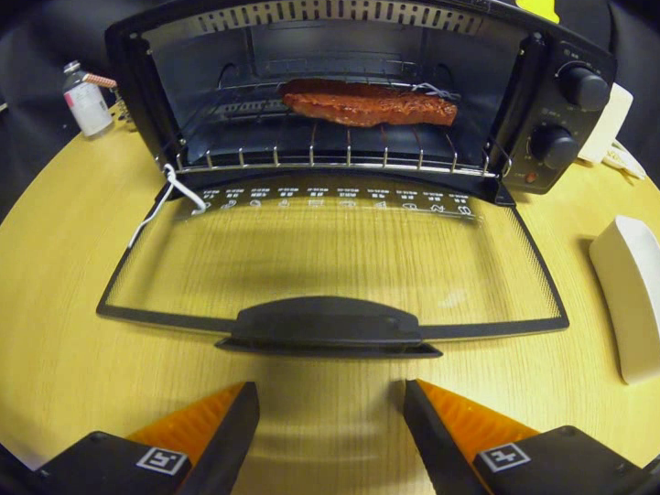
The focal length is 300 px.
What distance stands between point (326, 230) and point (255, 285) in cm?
6.5

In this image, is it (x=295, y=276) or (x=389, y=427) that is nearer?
(x=389, y=427)

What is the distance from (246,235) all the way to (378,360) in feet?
0.427

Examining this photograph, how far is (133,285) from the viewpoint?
0.593 ft

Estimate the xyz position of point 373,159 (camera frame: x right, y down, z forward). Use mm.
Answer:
(31, -73, 206)

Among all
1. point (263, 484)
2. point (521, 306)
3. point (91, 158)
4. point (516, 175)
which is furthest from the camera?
point (91, 158)

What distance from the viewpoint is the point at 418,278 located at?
18.4 cm

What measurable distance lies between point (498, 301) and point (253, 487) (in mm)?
196

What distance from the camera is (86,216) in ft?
0.772

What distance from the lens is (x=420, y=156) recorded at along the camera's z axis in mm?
204

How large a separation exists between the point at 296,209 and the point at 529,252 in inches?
7.24

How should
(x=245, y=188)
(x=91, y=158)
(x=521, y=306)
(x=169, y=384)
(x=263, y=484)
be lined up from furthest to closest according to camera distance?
(x=91, y=158) > (x=245, y=188) > (x=521, y=306) > (x=169, y=384) > (x=263, y=484)

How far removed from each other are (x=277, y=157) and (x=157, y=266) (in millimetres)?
125

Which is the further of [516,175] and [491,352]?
[516,175]

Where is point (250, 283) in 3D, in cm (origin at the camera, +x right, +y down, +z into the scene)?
(-5.0, 2.5, 18.4)

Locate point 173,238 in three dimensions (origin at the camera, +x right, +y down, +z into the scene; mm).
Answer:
(-119, -10, 208)

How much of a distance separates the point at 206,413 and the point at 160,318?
0.075 meters

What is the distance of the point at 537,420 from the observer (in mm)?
116

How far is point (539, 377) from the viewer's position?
0.441 ft

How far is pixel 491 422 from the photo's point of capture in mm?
85

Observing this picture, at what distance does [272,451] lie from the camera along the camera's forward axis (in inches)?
4.70

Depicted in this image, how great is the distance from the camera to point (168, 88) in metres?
0.166

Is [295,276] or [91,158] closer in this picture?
[295,276]
